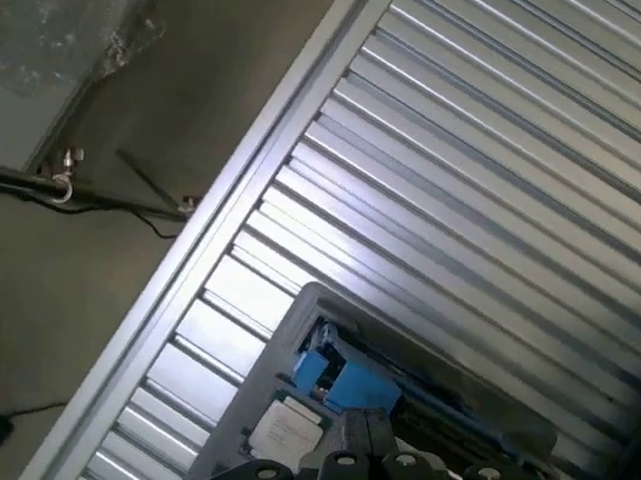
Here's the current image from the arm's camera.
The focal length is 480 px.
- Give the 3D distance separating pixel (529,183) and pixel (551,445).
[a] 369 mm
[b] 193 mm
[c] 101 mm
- b
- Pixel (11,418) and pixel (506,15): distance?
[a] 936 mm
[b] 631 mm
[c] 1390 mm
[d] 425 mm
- c
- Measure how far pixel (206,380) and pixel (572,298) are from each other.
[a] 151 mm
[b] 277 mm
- b
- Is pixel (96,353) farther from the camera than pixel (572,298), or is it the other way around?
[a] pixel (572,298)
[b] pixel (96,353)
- b
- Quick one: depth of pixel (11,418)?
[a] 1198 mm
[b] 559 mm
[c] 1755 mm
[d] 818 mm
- a
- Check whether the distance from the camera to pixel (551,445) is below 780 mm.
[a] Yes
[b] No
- a
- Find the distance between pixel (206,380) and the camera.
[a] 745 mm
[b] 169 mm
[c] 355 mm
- c
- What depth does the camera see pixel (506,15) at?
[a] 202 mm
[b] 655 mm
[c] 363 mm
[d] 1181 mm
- c
